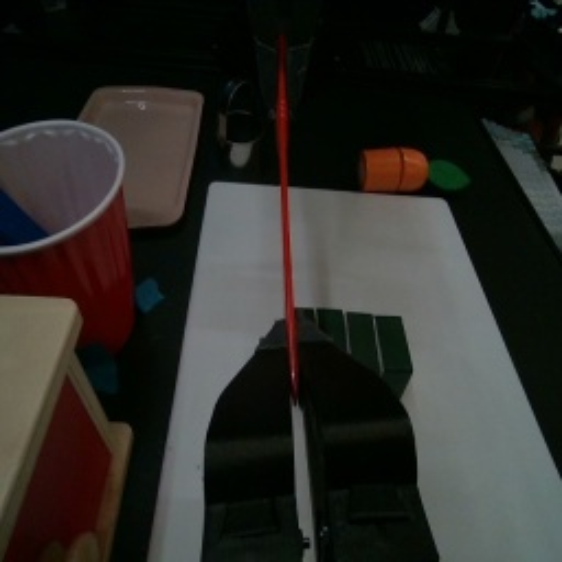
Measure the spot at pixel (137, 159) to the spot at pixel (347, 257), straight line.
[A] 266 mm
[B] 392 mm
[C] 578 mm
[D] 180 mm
A
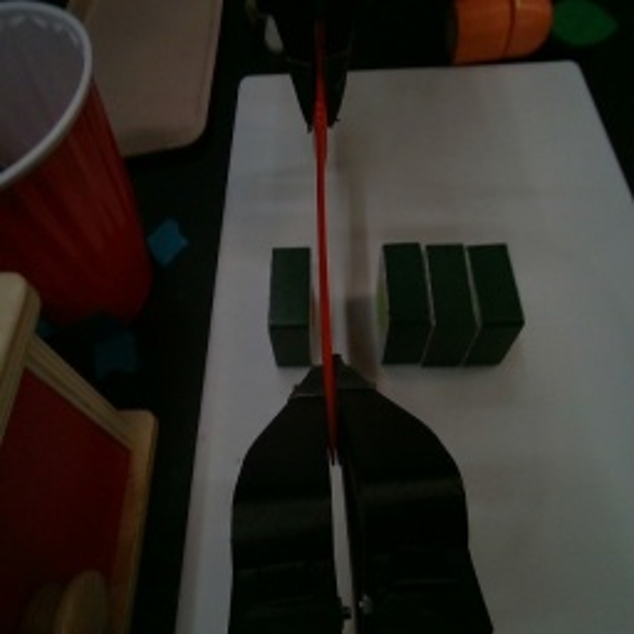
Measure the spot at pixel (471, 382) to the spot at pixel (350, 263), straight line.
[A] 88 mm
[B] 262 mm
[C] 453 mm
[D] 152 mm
A
